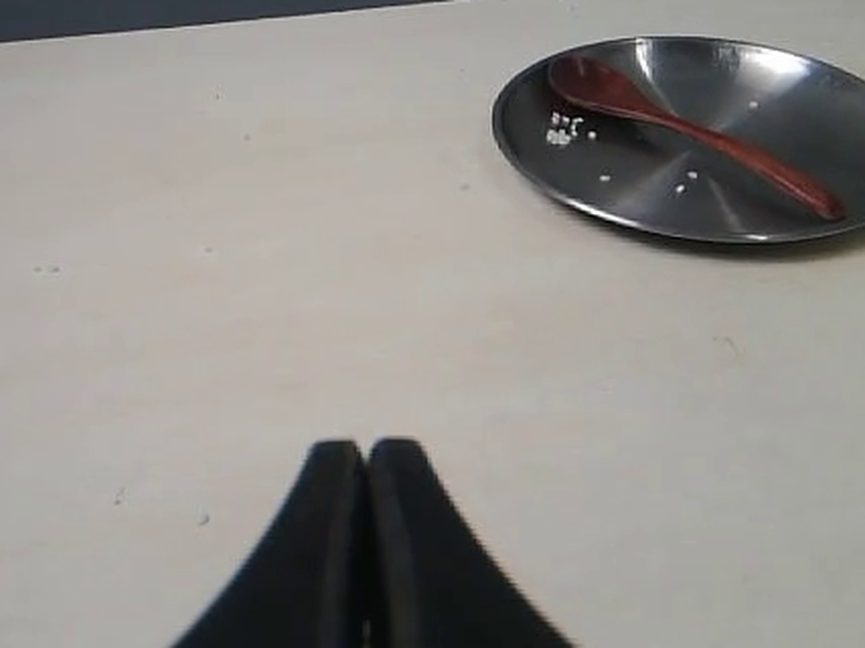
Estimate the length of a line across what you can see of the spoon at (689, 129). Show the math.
Actual span ≈ 16.2 cm
Endpoints: (550, 66), (836, 197)
Apparent span = √((836 - 550)² + (197 - 66)²) = 315 px
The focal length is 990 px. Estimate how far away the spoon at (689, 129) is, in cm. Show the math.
Distance = focal length × actual span / apparent span = 990 × 16.2 / 315 = 50.9 cm
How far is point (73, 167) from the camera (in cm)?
50.6
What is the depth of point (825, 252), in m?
0.424
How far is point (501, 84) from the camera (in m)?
0.564
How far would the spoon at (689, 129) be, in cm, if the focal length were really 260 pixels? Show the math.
Distance = focal length × actual span / apparent span = 260 × 16.2 / 315 = 13.4 cm
